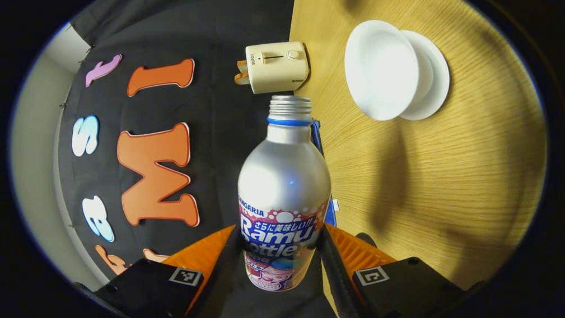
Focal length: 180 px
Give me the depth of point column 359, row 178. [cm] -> Depth: 26.4cm.
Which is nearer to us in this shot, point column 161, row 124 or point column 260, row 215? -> Point column 260, row 215 is closer.
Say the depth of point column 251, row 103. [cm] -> Around 56.1cm.
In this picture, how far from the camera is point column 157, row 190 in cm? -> Maybe 45.6cm.
